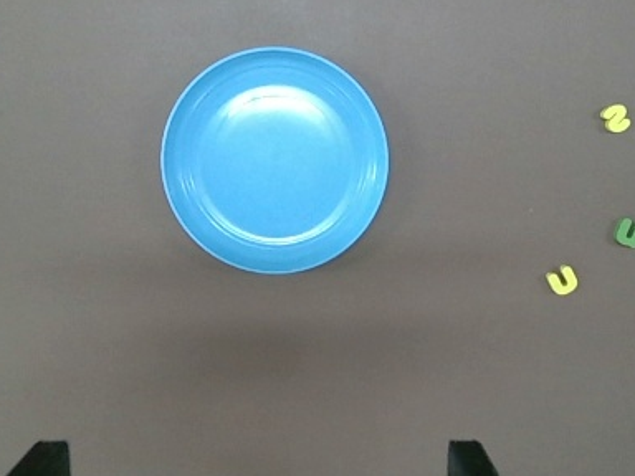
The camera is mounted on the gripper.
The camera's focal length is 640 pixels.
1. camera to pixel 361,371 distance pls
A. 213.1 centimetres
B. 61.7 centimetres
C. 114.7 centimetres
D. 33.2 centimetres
B.
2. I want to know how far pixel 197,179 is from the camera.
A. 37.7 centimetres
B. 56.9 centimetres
B.
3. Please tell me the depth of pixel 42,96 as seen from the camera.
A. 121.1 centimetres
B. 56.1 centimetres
B.
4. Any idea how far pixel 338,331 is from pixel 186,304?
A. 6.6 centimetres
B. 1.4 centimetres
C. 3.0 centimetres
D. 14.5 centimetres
D.
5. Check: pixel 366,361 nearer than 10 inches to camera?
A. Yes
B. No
B.
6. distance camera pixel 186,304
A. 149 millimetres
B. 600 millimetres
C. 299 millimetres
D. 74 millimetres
B.
